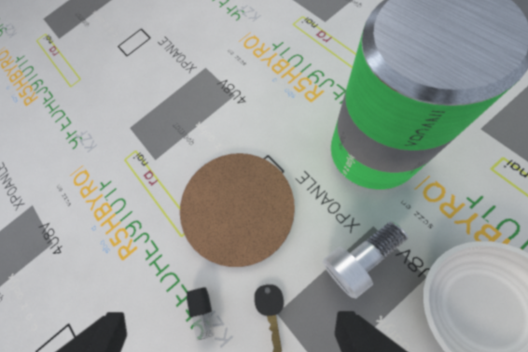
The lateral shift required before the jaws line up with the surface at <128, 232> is 85 mm left.
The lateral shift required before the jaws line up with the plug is 21 mm left.
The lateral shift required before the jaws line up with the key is 28 mm right.
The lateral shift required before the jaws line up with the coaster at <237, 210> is 5 mm right.
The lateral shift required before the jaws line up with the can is 78 mm right.
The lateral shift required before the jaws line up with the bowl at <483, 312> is 158 mm right.
